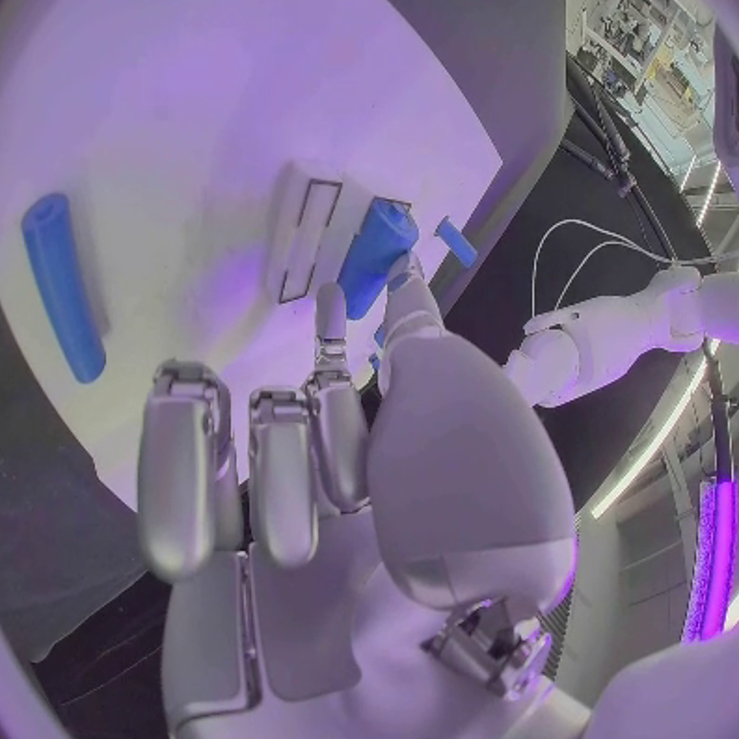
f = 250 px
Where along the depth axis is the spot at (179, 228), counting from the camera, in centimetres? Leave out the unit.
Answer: 6.9
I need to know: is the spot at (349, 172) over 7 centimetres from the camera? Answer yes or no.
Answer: yes
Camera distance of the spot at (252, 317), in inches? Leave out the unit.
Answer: 5.2
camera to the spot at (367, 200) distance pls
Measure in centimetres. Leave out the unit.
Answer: 11.9
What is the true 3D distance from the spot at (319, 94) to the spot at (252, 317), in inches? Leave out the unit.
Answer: 3.8
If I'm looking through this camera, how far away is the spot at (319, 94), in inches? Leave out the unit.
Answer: 2.8
